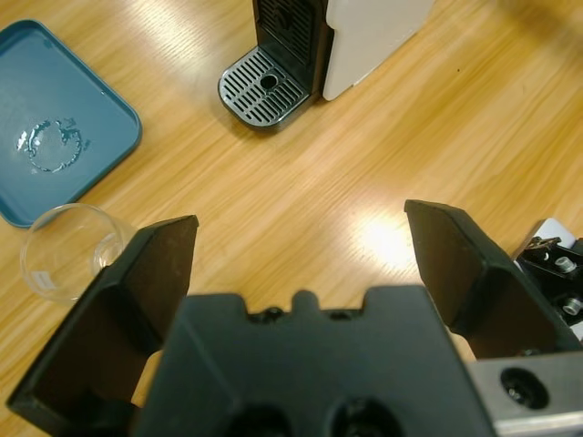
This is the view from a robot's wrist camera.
At what distance from the camera does the point at (9, 388) appear, in mm? Answer: 245
How far does the point at (189, 177) lie from the point of view of this shot, in mm? Answer: 295
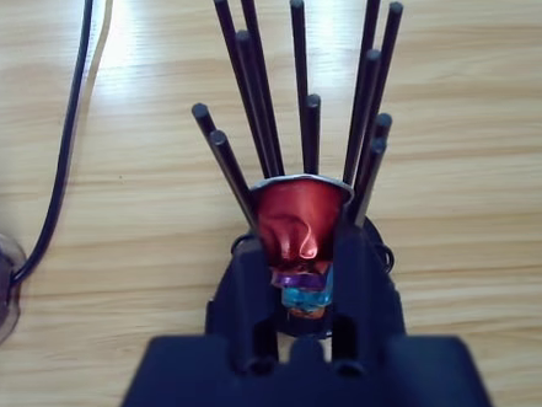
At what distance from the camera does the point at (128, 371) appear, in mm? Answer: 253
How far does the point at (224, 236) lie from the point of view of this shot, in mm? Answer: 289
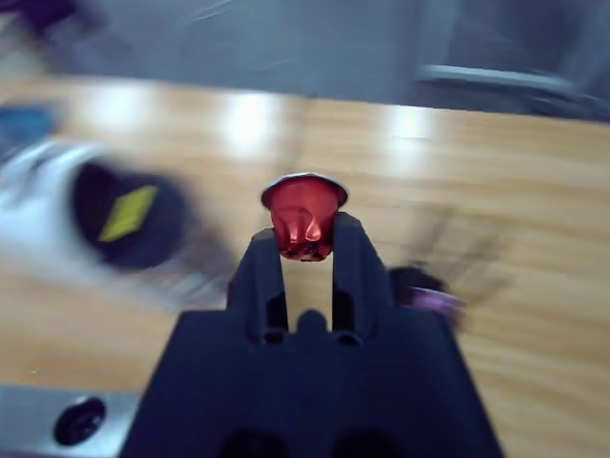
At what distance from the camera does the point at (213, 73) appear, in mm? Answer: 1775
How far does the point at (314, 268) lie from the point of view of this shot, in mm? Answer: 408
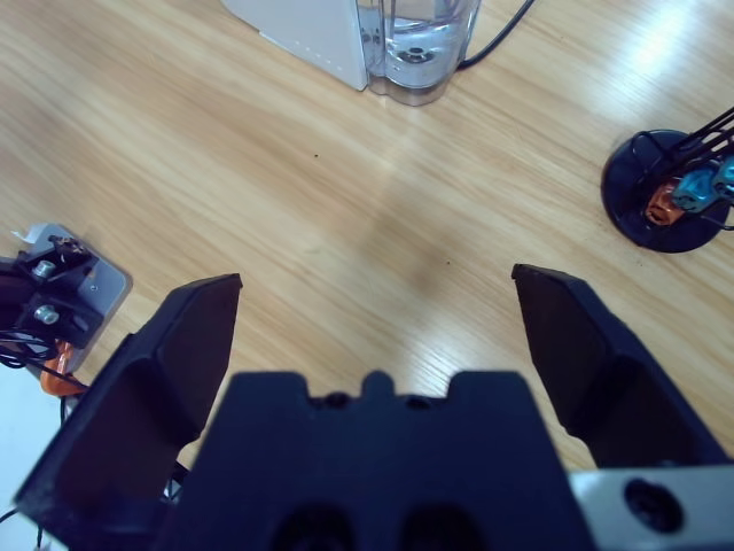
At what distance from the camera does the capsule stand at (665, 201) appear, in mm? Answer: 261
How far does the point at (67, 137) lie from the point of view of this shot, in mm? Answer: 343
